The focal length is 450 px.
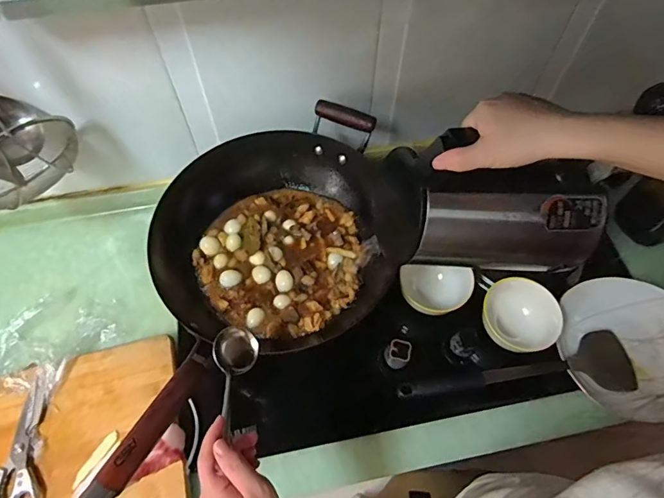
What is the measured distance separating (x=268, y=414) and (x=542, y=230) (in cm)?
56.8

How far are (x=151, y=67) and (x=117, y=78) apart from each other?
0.051 m

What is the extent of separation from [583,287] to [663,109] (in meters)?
0.310

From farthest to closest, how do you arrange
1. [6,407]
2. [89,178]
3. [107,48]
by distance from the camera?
[89,178]
[6,407]
[107,48]

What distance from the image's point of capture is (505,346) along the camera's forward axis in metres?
0.684

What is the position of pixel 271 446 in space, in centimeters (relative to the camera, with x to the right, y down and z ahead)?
(-10.7, 35.0, 79.8)

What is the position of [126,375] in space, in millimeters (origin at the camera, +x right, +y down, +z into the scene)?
(-304, 188, 665)

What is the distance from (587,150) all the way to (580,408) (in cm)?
45.1

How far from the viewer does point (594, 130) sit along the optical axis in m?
0.359

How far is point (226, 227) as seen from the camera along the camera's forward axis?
696mm

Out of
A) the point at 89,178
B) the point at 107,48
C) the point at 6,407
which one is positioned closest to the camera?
the point at 107,48

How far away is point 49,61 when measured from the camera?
0.584m

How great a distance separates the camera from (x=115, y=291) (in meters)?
0.750

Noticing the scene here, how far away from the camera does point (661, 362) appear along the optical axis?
0.712 metres

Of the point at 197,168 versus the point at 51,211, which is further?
the point at 51,211

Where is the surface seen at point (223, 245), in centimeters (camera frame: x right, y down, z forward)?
(-16.3, -0.5, 68.0)

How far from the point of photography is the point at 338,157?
0.689 metres

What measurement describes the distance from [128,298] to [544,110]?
662 mm

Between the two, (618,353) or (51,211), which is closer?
(618,353)

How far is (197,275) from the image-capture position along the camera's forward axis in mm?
653

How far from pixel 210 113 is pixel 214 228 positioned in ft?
0.585

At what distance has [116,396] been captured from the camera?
2.150ft

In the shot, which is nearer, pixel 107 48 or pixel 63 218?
pixel 107 48
